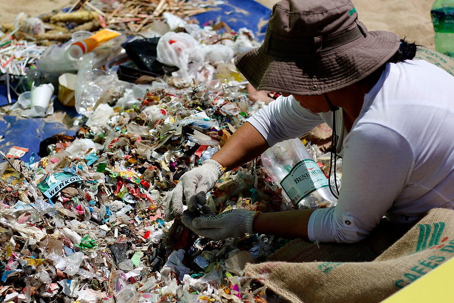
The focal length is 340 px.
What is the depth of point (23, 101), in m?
4.383
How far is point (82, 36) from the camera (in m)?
5.270
